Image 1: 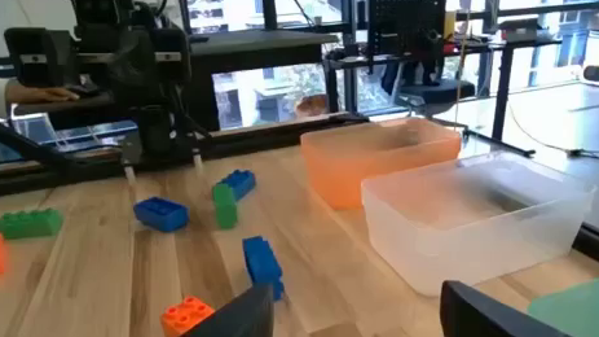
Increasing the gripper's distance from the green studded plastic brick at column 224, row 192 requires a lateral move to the right.
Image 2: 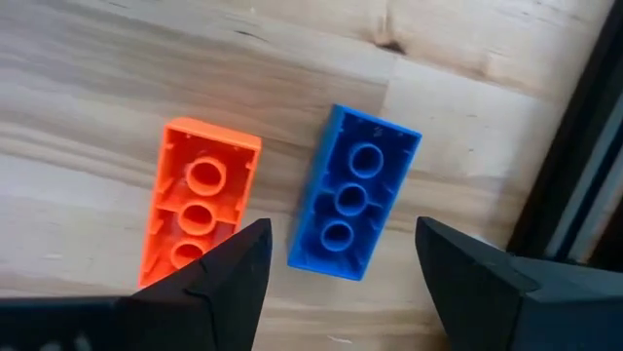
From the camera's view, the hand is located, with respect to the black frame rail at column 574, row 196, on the left.
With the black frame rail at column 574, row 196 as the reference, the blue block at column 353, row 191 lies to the left in the picture.
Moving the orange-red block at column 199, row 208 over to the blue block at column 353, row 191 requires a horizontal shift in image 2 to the right.
